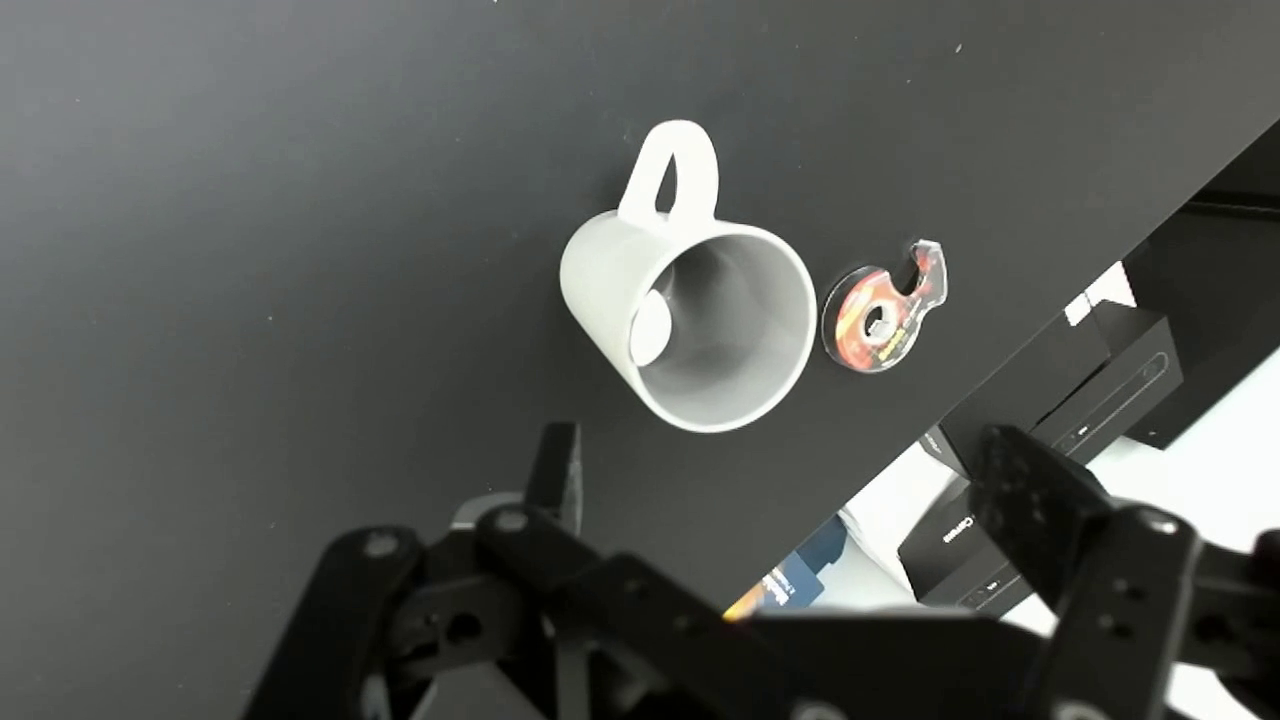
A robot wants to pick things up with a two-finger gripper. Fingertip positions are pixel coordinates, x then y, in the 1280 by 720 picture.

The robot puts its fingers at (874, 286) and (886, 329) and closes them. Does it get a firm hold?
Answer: No

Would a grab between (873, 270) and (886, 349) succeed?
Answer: No

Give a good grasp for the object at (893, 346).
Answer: [[836, 269], [873, 375]]

